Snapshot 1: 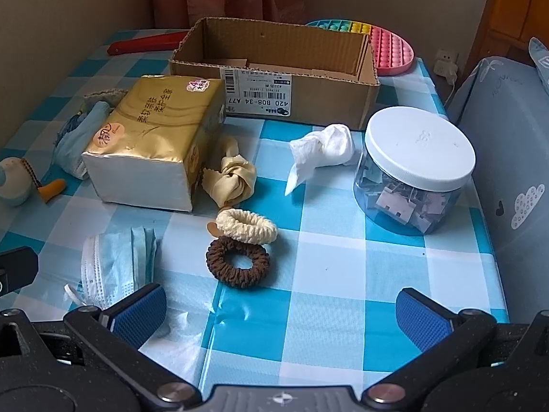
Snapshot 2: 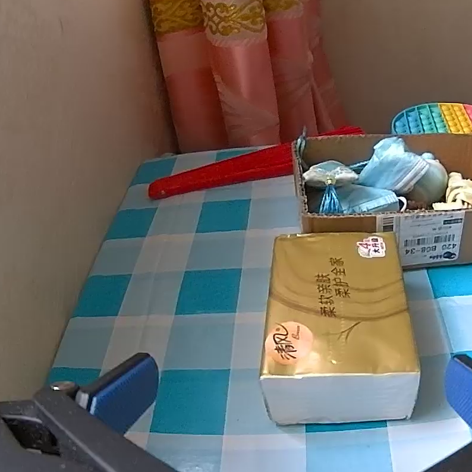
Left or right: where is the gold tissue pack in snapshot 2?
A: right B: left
A
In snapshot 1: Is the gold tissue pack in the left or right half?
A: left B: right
A
